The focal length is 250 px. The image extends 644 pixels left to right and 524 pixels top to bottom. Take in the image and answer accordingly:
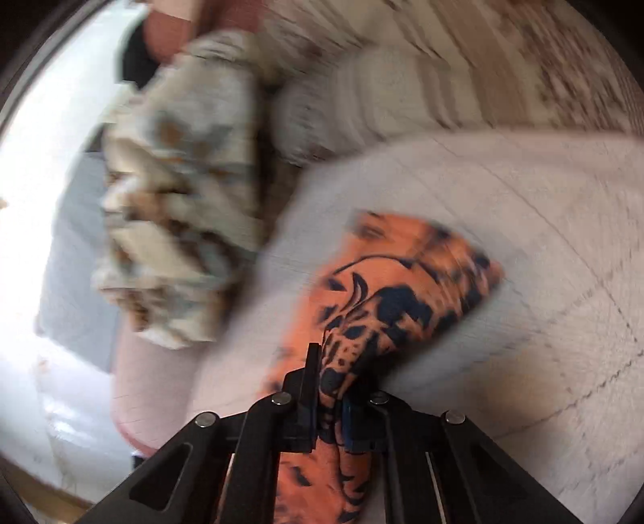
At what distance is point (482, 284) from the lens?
0.263ft

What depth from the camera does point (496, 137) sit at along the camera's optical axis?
95 millimetres

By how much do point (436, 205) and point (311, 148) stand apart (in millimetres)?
178

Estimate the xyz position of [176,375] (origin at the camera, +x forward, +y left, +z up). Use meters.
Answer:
(0.391, 0.291, -0.181)

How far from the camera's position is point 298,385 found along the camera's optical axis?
86 mm

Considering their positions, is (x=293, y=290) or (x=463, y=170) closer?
(x=463, y=170)

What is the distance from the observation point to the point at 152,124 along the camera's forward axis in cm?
16.2

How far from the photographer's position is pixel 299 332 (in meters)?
0.146

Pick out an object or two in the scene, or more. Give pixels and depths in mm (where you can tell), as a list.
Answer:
- sleeve [398,298]: 90 mm
- striped pillow [422,65]
- floral cloth [176,193]: 179 mm
- bed [543,261]

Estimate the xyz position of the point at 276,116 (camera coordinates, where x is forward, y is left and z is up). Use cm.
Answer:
(23.4, 5.7, 19.1)

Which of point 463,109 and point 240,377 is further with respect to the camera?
point 240,377

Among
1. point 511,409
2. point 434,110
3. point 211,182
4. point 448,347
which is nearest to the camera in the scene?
point 511,409

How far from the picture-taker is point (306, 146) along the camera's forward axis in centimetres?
24.1

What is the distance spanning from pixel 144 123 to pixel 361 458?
1.029 feet

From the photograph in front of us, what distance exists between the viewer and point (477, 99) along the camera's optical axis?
9.7 cm

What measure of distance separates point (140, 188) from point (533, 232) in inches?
10.87

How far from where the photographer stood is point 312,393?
0.266 ft
